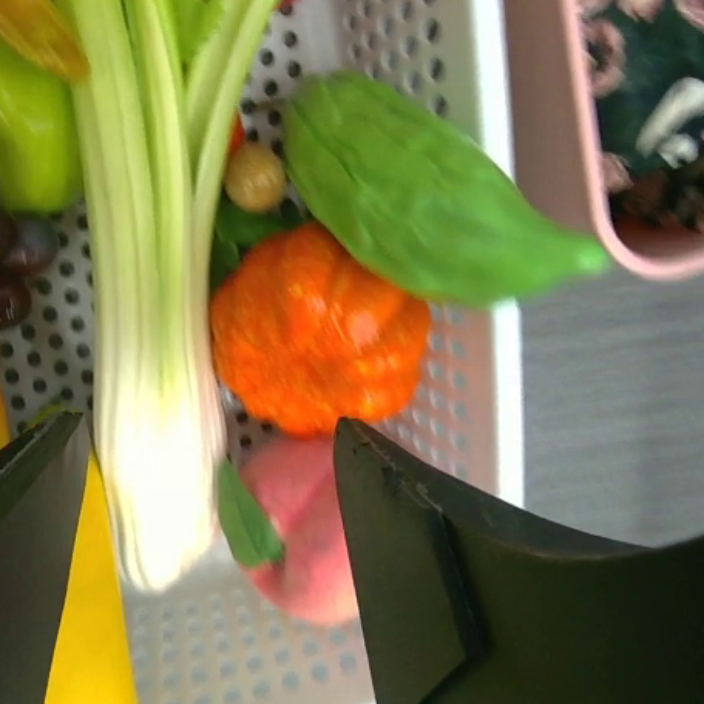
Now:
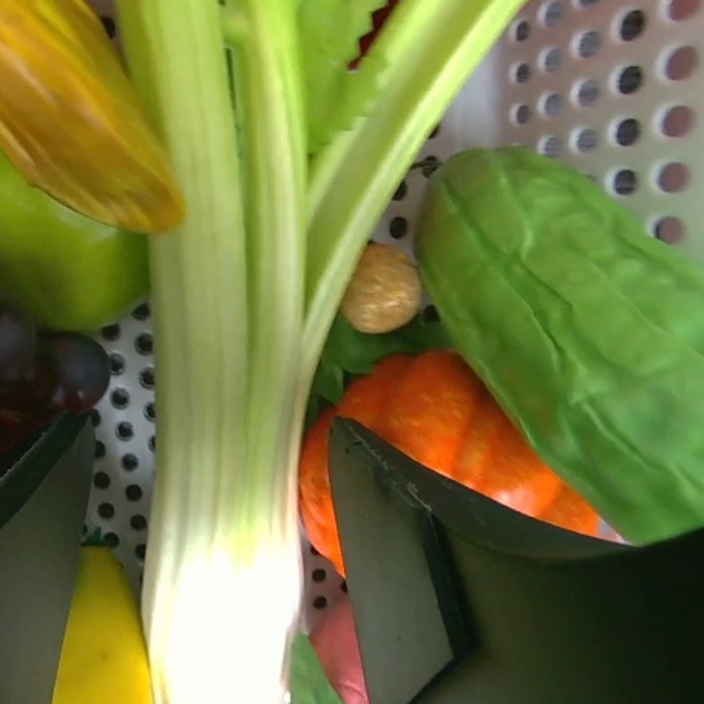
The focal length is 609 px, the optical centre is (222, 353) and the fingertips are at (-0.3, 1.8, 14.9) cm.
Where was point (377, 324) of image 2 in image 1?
[254, 199]
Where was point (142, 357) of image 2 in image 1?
[82, 232]
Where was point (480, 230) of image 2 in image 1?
[311, 124]
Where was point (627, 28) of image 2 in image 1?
out of view
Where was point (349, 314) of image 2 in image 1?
[233, 191]
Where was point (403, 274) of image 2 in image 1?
[269, 160]
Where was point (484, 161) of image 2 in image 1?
[316, 81]
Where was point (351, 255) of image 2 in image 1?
[221, 129]
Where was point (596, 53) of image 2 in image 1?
out of view
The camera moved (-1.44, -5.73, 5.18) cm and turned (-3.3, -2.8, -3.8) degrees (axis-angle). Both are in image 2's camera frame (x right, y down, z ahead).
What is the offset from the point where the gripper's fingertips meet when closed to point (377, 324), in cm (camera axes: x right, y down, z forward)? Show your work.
Match in image 1: (254, 199)
Lens distortion: small
Corrected for the turn = (254, 199) rotated by (3.3, 2.8, 3.8) degrees = (296, 164)
Shift in y = 164 - 324 = -160 px
Pixels from centre = 164 - 353 = -189 px
Depth = (focal length * move down - pixels from centre * move ahead) / shift = (609 * (-5.73) - (-189) * 5.18) / (-160) = (-3489.57 - (-979.02)) / (-160) = -2510.55 / (-160) = 15.7 cm
Right of the camera = (x - centre x) * depth / focal length = (377 - 222) * 15.7 / 609 = 4.0 cm
Down from the camera = (y - centre y) * depth / focal length = (324 - 353) * 15.7 / 609 = -0.7 cm
Offset = (right, down, depth) - fingertips = (4.0, -0.7, 15.7) - (-0.3, 1.8, 14.9) = (4.3, -2.5, 0.8) cm
If I closed now, would that point be between the fingertips? no
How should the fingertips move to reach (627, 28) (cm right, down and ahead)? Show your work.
Match in image 1: out of view, so can't triangulate
Depth: about 13.5 cm
Right of the camera: about 9.1 cm
Down from the camera: about -7.3 cm
Offset = (right, down, depth) - fingertips = (9.1, -7.3, 13.5) - (-0.3, 1.8, 14.9) = (9.4, -9.1, -1.4) cm
If I closed now, would that point be between the fingertips? no
